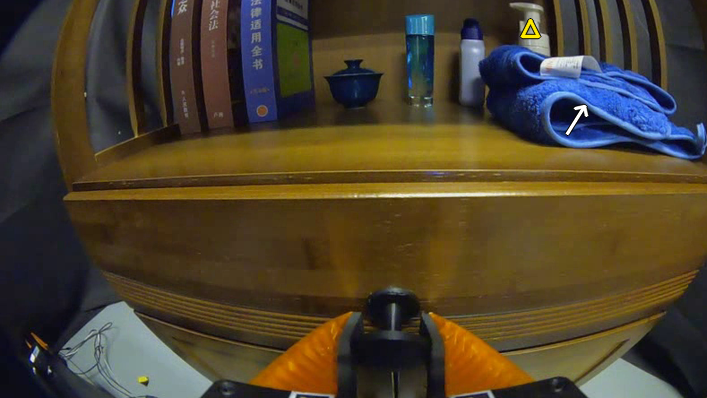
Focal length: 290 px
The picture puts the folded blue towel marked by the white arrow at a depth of 5.1 inches.
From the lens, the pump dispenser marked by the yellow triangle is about 10.5 inches away.
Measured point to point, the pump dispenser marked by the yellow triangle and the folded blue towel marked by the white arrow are 9.9 inches apart.
